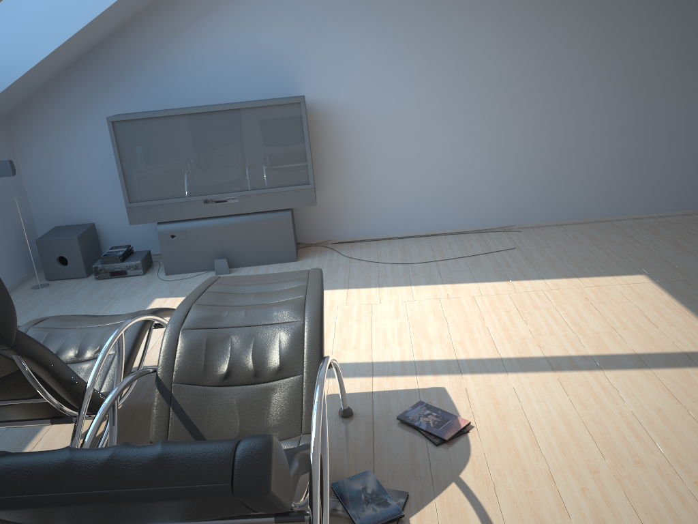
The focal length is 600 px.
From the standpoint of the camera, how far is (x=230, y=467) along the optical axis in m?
1.30

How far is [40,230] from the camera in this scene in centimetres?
605

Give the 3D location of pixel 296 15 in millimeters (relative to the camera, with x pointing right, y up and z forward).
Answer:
(-465, 2171, 5326)

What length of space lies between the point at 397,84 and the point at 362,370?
2.99 m

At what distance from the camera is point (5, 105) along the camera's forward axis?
210 inches

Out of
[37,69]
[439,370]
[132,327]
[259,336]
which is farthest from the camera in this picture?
[37,69]

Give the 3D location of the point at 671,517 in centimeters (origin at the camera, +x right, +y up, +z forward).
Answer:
(121, -96, 227)

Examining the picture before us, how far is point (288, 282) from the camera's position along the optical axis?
9.98 ft

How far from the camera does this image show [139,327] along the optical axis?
3093mm

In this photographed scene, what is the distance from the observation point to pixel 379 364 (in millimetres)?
3595

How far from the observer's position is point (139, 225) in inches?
236

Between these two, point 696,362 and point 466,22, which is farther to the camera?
point 466,22

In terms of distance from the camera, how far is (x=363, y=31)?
17.6 ft

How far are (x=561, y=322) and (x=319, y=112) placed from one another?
9.69ft

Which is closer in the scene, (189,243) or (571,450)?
(571,450)

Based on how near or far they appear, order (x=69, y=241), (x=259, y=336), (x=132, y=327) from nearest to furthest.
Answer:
(x=259, y=336) → (x=132, y=327) → (x=69, y=241)

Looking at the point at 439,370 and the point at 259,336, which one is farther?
the point at 439,370

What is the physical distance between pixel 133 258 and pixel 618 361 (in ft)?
14.0

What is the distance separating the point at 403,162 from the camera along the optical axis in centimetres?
572

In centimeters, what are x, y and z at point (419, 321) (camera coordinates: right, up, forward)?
(48, -40, 411)

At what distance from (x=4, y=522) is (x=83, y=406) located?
0.98m

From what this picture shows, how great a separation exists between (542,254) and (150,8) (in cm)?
404

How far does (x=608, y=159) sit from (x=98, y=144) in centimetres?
481
